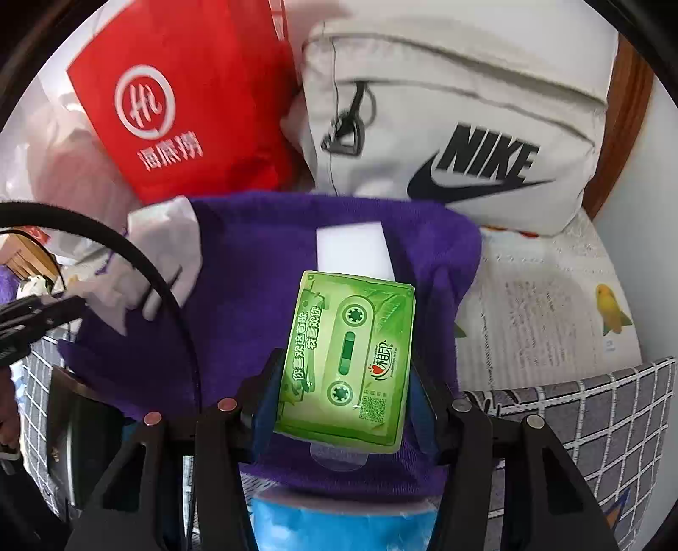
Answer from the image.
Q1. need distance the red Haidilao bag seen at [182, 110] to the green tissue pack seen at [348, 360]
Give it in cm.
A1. approximately 24.2 cm

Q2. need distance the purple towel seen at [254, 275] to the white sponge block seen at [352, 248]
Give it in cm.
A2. approximately 8.8 cm

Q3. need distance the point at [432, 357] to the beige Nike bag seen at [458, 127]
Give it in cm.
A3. approximately 16.5 cm

